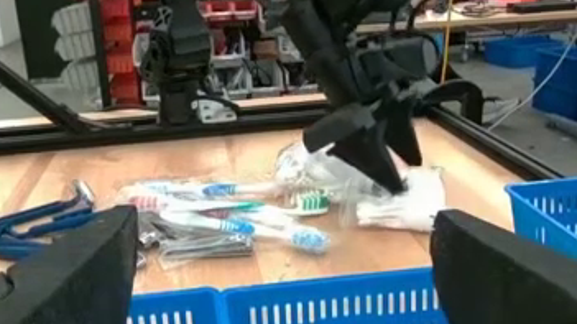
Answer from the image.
<question>Which of the point at (204, 296) and the point at (334, 86) is the camera farther from?</question>
<answer>the point at (334, 86)</answer>
<question>In terms of distance to the camera, which is greater: the point at (569, 84) or the point at (102, 79)?</question>
<answer>the point at (569, 84)</answer>
<question>Can you tell how far the point at (250, 300) is from the camera? Answer in meters.</question>
<answer>0.315 m</answer>
<question>closer one? the point at (392, 104) / the point at (53, 147)</question>
<answer>the point at (392, 104)</answer>
